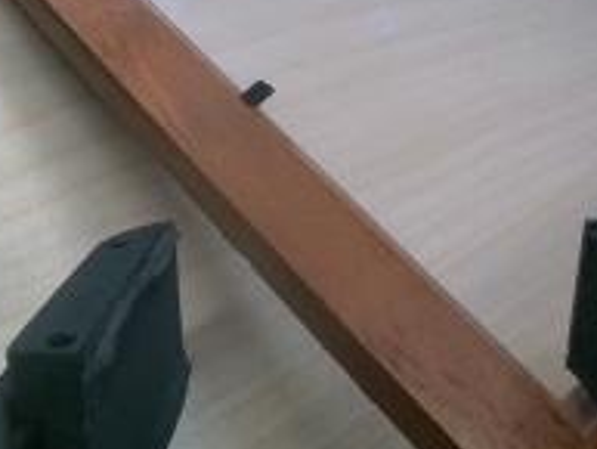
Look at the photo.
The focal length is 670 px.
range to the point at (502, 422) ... 0.089 meters
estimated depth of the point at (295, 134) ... 0.168 meters
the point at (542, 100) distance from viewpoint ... 0.214 meters
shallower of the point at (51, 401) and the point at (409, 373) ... the point at (51, 401)
